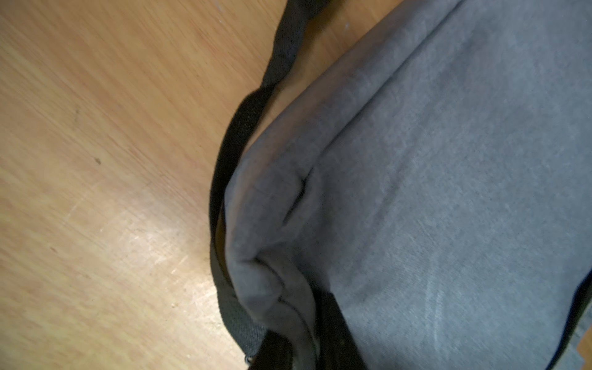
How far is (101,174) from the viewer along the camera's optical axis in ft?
0.357

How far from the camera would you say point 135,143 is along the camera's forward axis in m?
0.111

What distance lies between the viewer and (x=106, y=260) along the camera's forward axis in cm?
11.3

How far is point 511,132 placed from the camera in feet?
0.407

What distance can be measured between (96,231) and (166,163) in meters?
0.048

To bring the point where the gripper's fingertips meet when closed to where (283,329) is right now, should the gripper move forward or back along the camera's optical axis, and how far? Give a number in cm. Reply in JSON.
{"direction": "back", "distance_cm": 2.1}

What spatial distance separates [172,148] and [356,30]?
136 mm

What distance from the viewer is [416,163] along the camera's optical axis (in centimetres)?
11.7

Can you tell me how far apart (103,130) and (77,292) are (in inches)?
3.23

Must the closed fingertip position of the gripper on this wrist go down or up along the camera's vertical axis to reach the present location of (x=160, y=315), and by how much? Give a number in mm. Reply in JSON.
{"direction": "down", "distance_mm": 22}

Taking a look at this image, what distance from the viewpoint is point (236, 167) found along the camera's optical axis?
0.379ft

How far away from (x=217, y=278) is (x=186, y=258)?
0.025 metres

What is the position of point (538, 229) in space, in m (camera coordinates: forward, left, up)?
(0.128, -0.148, -0.025)

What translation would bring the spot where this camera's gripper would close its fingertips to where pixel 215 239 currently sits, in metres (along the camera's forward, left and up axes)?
(0.017, 0.046, 0.023)

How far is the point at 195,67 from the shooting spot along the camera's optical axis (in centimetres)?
11.6

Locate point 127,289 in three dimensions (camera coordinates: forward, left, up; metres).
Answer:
(0.117, 0.098, -0.055)

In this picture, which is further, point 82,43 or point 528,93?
point 528,93

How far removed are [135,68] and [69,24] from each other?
1.21 inches

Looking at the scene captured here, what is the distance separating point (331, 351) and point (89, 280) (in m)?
0.133

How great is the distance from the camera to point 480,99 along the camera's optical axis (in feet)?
0.393

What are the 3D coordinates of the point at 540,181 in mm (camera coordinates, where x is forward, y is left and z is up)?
(127, -148, 2)

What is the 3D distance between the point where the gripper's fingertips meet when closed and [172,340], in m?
0.092

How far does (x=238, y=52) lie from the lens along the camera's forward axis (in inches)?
4.78
